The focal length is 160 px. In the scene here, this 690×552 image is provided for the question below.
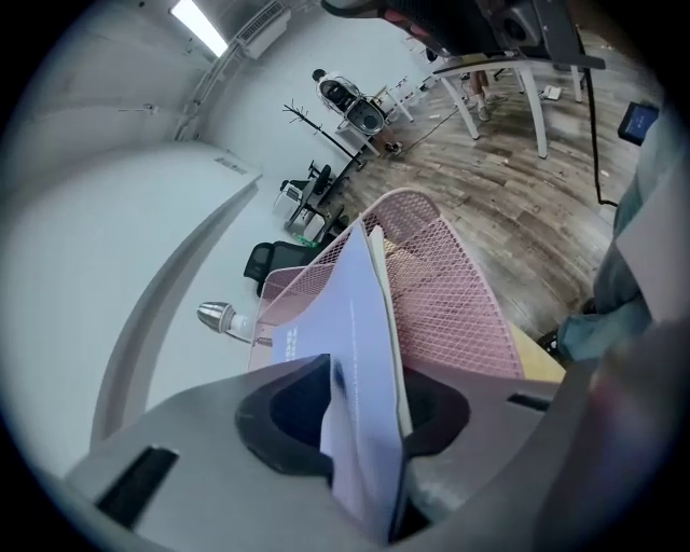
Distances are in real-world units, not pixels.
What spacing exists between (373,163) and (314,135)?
1461 millimetres

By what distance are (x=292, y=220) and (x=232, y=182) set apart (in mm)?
1080

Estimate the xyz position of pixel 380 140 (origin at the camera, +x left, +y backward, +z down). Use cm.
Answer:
(-54.3, -215.5, -217.0)

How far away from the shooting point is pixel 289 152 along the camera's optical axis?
9.395 feet

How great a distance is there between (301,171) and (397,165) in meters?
2.225

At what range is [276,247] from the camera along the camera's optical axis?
1362mm

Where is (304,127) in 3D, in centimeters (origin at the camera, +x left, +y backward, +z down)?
(84.1, -258.5, -300.3)

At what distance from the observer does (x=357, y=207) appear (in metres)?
2.392

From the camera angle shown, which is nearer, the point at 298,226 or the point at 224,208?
the point at 224,208

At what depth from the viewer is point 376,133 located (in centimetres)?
203.8

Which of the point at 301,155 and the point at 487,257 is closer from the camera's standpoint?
the point at 487,257

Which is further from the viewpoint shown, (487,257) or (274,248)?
(274,248)

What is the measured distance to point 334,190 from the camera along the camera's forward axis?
11.244 ft

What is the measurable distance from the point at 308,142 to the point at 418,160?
2432 millimetres

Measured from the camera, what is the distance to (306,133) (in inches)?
105.06

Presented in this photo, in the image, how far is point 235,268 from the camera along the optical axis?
3.930 ft

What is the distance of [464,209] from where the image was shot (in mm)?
1082
